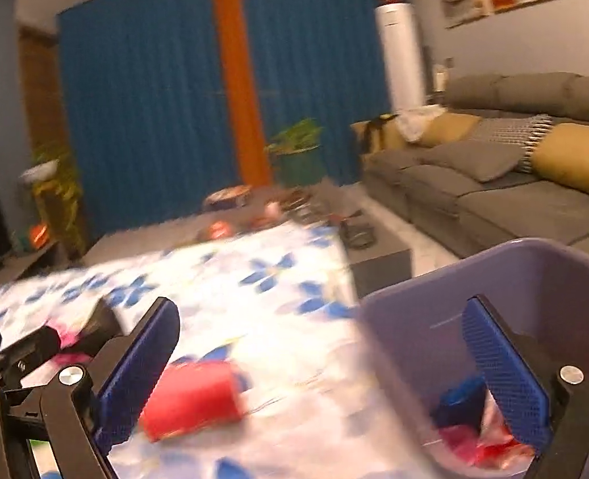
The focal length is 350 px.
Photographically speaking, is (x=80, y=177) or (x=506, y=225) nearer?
(x=506, y=225)

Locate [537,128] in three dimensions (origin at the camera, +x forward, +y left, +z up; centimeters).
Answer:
(147.1, -128.7, 56.7)

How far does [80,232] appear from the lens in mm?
2569

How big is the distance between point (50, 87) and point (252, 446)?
3.785 metres

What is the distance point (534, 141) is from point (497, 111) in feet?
2.429

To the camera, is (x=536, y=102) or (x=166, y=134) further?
(x=166, y=134)

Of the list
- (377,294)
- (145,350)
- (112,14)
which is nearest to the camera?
(145,350)

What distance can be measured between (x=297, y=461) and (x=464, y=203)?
1.446m

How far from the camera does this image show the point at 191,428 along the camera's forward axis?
0.809 feet

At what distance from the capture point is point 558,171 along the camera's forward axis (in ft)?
4.161

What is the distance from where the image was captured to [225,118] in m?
3.158

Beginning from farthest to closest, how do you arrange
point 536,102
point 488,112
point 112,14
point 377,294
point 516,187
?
point 112,14, point 488,112, point 536,102, point 516,187, point 377,294

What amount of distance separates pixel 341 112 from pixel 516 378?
11.405ft

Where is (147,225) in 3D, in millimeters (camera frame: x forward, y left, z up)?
(3380, 1509, 115)

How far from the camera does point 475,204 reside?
4.443ft

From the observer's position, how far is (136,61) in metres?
2.853

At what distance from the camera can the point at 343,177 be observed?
11.418ft

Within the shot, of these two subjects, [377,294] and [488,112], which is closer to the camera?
[377,294]

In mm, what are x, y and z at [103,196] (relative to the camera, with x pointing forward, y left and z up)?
(3223, 1975, 394)

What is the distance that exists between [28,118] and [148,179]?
4.511ft

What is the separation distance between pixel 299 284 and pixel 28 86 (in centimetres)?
326.4

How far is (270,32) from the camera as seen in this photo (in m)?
2.934

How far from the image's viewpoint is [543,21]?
145.3 cm
